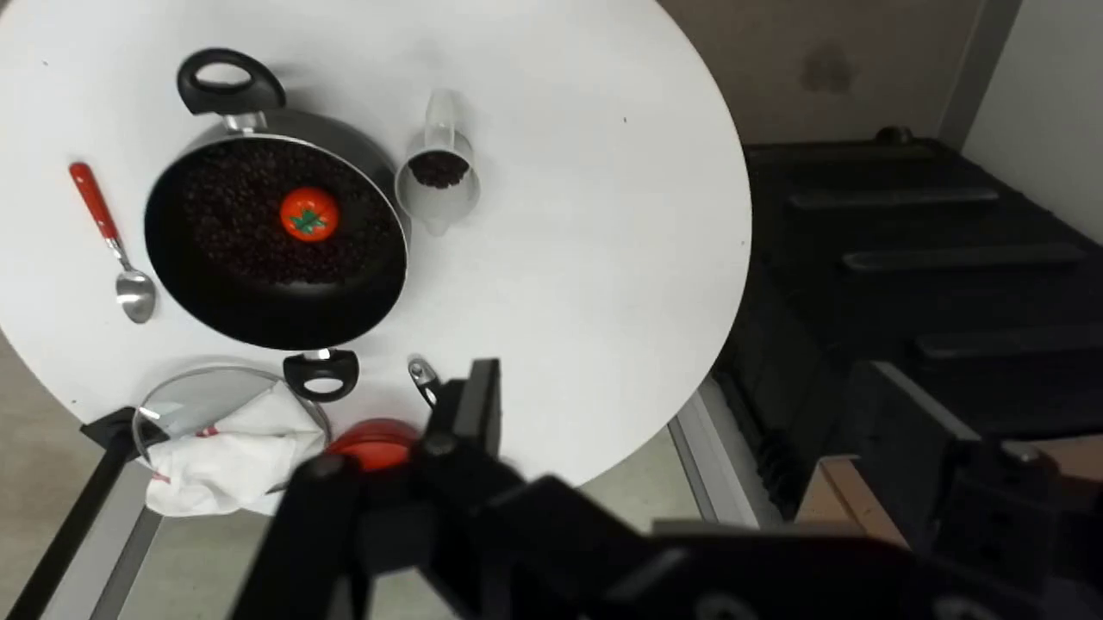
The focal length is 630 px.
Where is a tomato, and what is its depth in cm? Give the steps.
Pixel: (308, 209)
Opposite edges: (280, 214), (339, 214)
Size in pixels = 339 - 280 = 59 px
Actual size: about 6.1 cm
Depth = focal length * actual size / size in pixels = 630 * 6.1 / 59 = 65.1 cm
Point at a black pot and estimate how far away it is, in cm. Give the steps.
Pixel: (277, 315)
Opposite edges: (202, 320), (340, 122)
Size in pixels = sqrt((340 - 202)^2 + (320 - 122)^2) = 241 px
Actual size: about 25.4 cm
Depth = focal length * actual size / size in pixels = 630 * 25.4 / 241 = 66.4 cm
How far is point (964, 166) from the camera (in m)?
1.430
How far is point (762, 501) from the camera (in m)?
1.173
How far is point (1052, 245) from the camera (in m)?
1.181
